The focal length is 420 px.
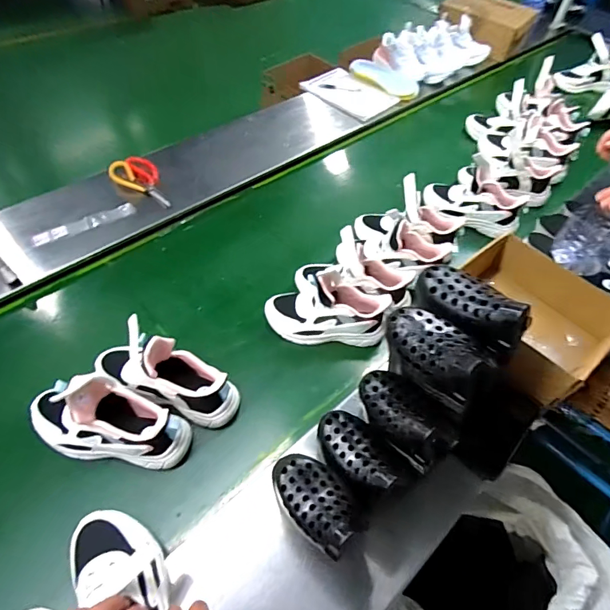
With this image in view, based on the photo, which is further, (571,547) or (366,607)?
(571,547)

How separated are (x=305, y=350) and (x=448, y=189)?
559 mm

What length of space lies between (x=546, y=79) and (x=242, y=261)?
3.456 feet

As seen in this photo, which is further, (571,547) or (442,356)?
(571,547)

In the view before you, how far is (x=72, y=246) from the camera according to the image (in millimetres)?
888

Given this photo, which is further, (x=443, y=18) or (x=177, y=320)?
(x=443, y=18)

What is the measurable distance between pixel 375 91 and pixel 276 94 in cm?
72.2

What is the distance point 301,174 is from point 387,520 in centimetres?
89.7

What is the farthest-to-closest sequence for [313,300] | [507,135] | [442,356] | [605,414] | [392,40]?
[392,40] > [507,135] > [605,414] > [313,300] > [442,356]

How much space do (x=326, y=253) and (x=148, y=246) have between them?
0.41 metres

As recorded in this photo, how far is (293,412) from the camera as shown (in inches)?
28.83

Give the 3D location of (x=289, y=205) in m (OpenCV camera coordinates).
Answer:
(-0.042, -0.275, 1.150)

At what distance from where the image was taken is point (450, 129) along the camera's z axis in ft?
4.62

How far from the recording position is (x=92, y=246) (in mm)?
882

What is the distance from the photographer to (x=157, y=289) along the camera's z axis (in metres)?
0.84

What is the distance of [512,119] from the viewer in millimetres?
1158

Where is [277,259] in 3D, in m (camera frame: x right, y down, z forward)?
(-0.062, -0.104, 0.953)

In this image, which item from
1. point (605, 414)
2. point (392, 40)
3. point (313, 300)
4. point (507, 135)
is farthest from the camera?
point (392, 40)

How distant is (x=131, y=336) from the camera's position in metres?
0.60

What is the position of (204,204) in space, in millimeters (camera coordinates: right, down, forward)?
(-247, -247, 1023)

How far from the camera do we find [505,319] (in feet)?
1.69

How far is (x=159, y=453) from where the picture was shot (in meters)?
0.61

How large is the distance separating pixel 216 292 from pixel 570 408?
78.1cm
